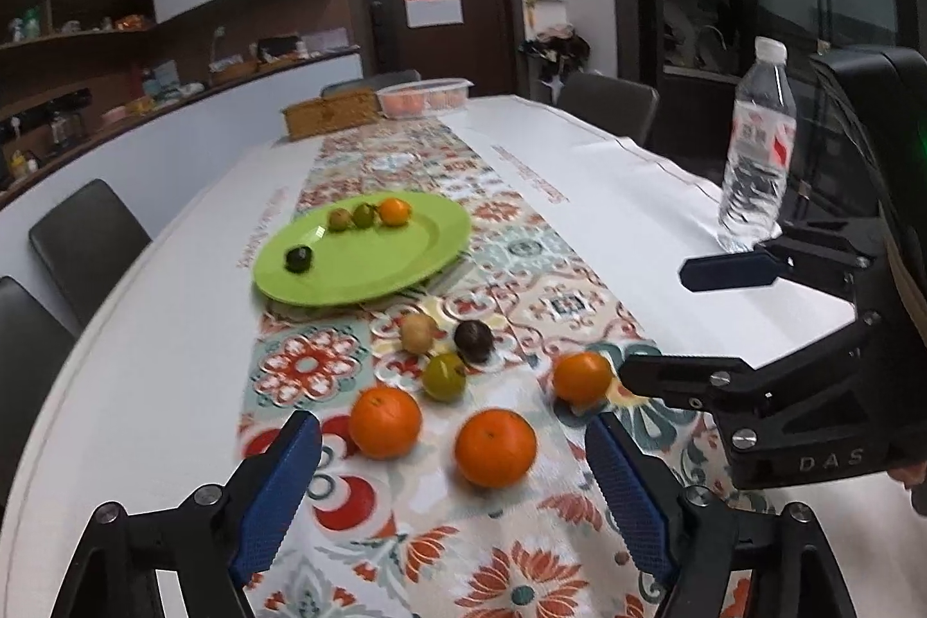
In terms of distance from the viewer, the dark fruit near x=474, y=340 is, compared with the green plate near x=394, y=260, closer.
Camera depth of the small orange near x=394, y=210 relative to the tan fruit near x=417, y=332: farther.
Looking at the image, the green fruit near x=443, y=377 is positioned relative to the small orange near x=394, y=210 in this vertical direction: down.
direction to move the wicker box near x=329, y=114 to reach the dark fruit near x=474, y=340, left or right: right
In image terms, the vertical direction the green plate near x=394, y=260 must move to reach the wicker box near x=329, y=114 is up.
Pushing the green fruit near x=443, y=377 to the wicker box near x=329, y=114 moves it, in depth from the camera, farther
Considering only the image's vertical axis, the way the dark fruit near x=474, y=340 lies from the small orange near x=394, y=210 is down.
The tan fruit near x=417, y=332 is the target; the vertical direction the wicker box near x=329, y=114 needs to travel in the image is down.
